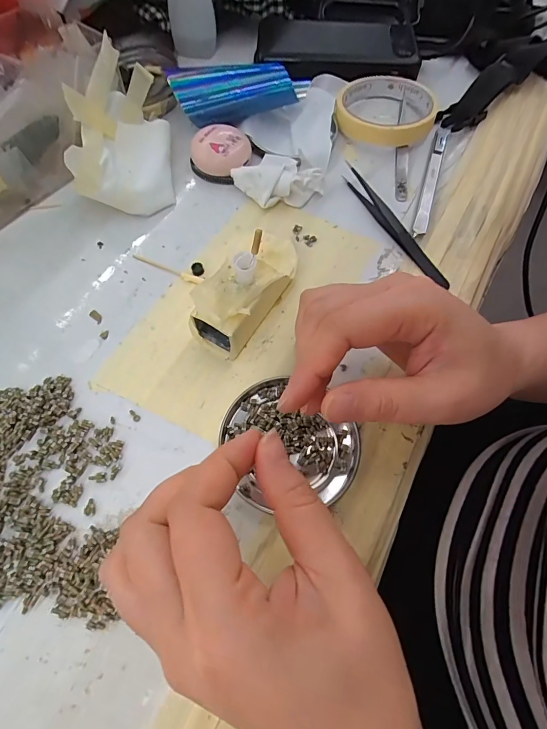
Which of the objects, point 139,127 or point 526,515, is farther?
point 139,127

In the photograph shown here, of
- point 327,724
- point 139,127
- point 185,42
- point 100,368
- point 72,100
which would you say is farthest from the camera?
point 185,42

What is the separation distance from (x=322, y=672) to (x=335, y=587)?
2.3 cm

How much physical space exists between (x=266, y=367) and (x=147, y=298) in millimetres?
99

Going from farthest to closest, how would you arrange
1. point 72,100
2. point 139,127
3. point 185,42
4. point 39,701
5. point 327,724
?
1. point 185,42
2. point 139,127
3. point 72,100
4. point 39,701
5. point 327,724

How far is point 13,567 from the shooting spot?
0.629 feet

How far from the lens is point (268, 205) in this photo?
0.989 feet

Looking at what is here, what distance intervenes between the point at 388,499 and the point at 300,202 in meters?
0.228

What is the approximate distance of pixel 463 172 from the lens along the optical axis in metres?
0.319

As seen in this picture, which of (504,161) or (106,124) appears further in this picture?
(504,161)

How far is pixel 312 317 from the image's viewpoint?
177 mm

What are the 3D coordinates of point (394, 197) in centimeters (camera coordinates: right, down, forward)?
(10.1, -13.9, 31.4)

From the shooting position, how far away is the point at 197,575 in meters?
0.114

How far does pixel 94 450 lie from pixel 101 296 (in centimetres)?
11.0

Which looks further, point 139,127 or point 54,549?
point 139,127

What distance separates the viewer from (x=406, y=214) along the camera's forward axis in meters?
0.302

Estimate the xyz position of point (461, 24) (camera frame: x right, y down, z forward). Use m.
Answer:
(0.225, -0.406, 0.451)

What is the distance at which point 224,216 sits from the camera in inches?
11.86

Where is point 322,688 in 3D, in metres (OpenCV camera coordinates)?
(0.014, 0.096, 0.112)

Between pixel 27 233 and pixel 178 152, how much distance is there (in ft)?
0.453

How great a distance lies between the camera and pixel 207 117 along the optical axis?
0.327m

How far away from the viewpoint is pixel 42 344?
0.820ft

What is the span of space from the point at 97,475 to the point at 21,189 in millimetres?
230
